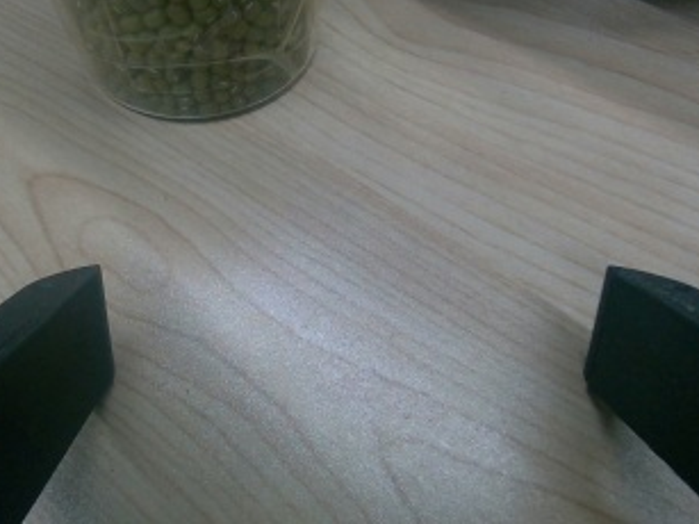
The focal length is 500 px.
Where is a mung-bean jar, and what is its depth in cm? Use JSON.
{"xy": [187, 39], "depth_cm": 11.3}
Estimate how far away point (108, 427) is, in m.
0.10
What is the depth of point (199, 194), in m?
0.12
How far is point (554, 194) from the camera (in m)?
0.12
